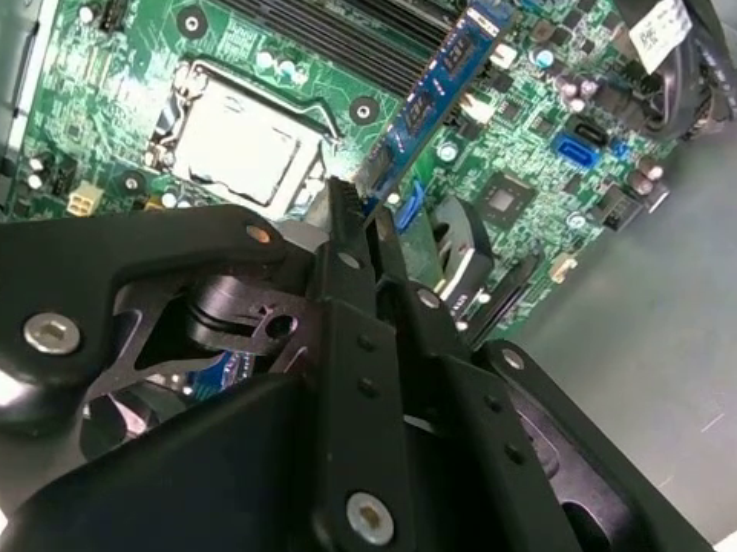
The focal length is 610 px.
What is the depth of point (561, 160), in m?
0.251
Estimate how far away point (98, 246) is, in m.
0.089
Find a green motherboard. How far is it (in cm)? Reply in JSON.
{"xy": [166, 14], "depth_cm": 23.1}
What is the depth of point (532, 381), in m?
0.117
